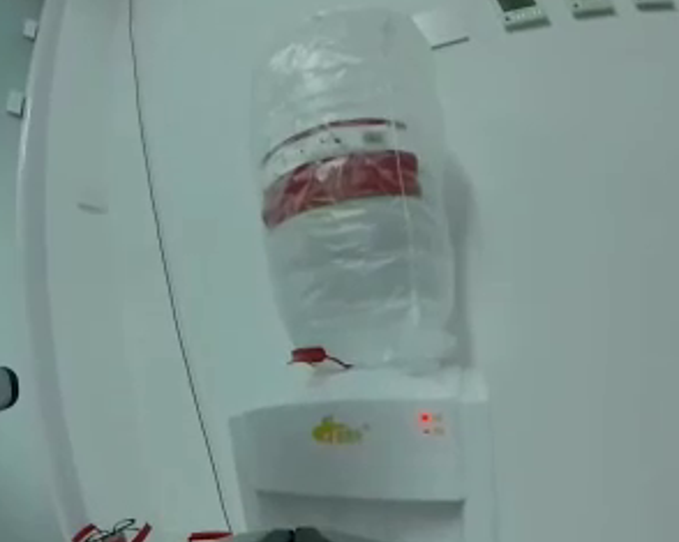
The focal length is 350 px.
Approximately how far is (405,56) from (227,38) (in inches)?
25.53

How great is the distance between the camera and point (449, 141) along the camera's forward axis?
62.6 cm

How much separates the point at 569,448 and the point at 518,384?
139 millimetres

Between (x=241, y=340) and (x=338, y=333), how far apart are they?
1.276 ft

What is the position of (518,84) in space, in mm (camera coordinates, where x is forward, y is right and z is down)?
(590, 318, -341)

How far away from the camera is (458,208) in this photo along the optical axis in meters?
0.606

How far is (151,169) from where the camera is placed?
0.904 metres

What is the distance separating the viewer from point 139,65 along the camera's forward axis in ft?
3.289

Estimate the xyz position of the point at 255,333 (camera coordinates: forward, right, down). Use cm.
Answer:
(71.3, -17.8, 12.9)

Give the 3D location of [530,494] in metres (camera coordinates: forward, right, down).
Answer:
(0.481, 0.337, 0.357)

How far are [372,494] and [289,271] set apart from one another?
0.915 feet

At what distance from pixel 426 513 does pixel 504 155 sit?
561 millimetres

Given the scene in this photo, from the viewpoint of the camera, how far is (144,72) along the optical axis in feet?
3.229

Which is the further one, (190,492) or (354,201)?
(190,492)

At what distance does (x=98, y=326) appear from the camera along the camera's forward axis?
837mm

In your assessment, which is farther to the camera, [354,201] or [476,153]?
[476,153]

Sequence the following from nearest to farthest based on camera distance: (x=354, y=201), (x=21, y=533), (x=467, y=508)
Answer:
(x=467, y=508) → (x=354, y=201) → (x=21, y=533)

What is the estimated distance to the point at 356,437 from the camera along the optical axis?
0.324 m

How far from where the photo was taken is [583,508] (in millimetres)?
442

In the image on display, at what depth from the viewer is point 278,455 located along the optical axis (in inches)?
13.86

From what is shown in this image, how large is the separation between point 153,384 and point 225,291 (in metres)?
0.355

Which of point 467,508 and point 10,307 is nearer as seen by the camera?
point 467,508

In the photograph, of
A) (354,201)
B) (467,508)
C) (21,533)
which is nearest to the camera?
(467,508)
